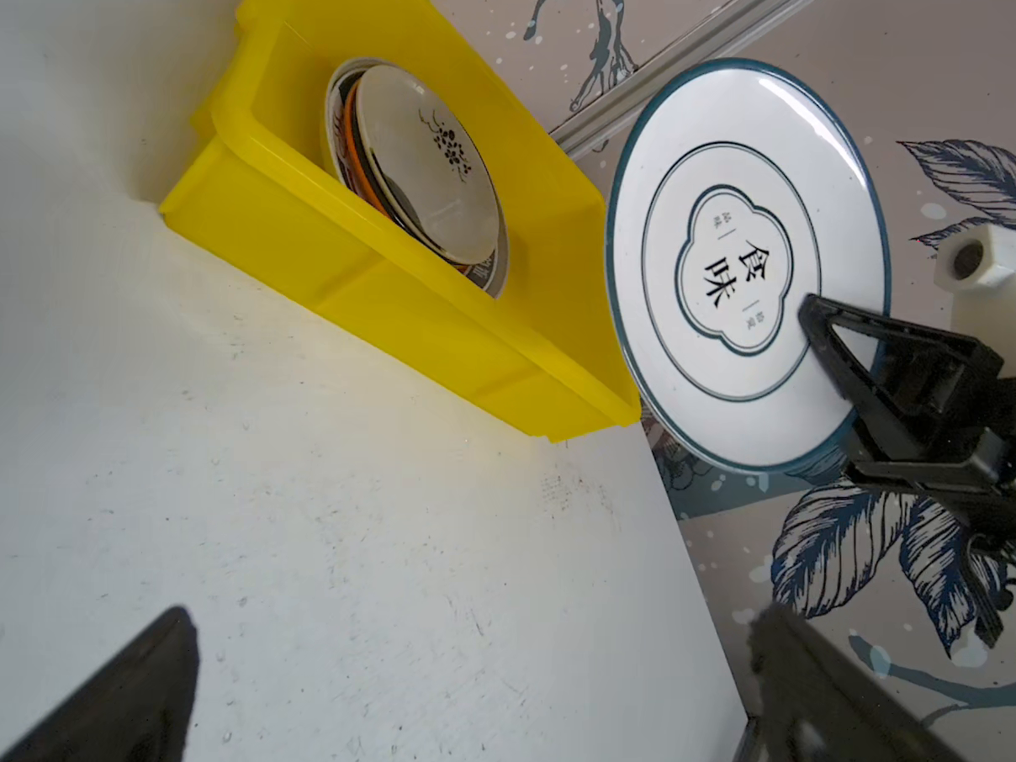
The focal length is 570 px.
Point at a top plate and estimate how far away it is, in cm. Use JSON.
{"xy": [748, 223], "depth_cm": 27.9}
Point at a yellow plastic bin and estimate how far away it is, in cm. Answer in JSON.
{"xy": [523, 352], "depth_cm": 37.2}
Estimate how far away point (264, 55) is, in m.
0.27
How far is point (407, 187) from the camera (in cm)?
41.1
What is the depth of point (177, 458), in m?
0.27
